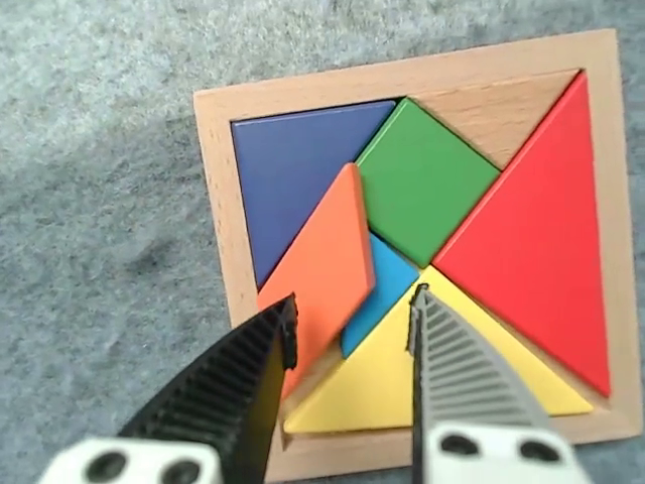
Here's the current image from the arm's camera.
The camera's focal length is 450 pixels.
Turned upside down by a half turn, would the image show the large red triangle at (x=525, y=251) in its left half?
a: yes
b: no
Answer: a
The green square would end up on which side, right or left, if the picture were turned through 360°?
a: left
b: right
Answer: b
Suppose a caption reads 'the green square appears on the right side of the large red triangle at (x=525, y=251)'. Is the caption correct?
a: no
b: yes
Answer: a
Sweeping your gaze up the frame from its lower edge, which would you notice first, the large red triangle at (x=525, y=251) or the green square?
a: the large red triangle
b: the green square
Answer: a
